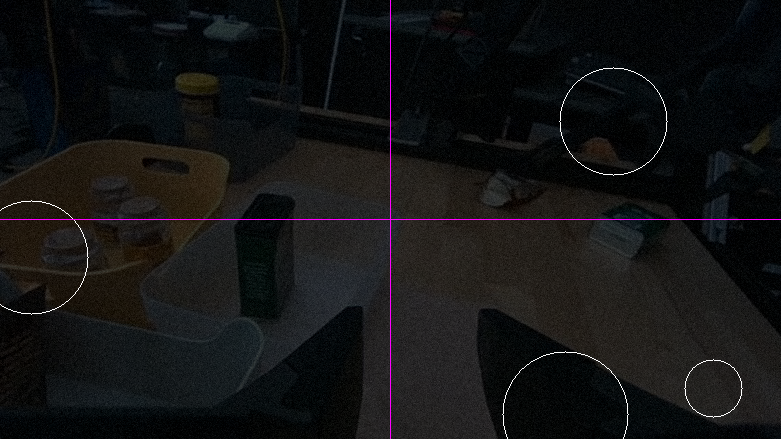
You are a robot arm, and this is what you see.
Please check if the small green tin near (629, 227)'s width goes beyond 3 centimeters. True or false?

True.

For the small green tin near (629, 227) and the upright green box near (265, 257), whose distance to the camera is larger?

The small green tin.

